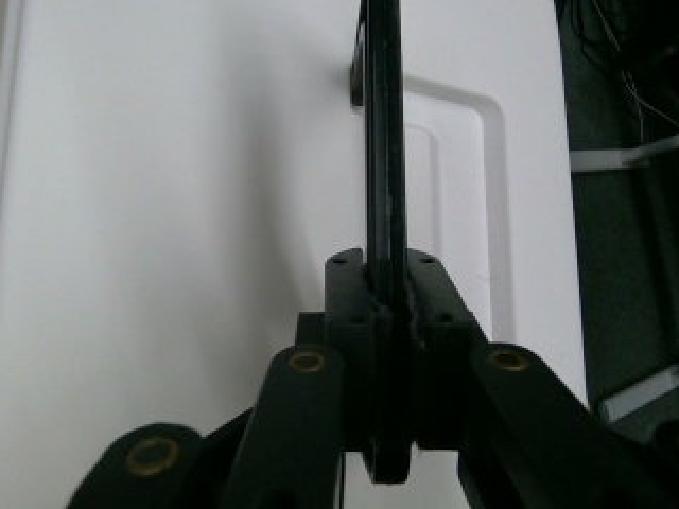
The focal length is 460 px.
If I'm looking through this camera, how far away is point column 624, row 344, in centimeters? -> about 141.2 centimeters
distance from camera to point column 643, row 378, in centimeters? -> about 143.2 centimeters
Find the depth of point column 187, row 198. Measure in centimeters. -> about 17.9 centimeters
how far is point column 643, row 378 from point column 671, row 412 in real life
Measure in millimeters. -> about 155 millimeters
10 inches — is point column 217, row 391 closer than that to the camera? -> yes
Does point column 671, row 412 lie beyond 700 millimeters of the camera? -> yes
